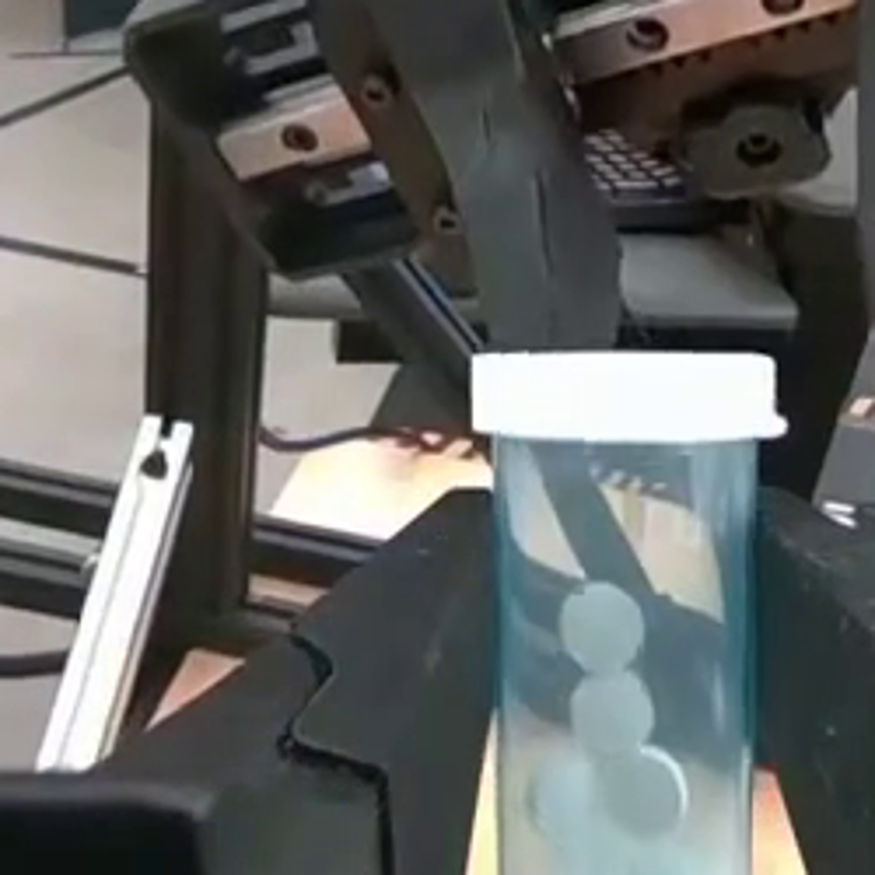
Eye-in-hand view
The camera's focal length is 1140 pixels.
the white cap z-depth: 3.7 inches.
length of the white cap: 1.0 inches.
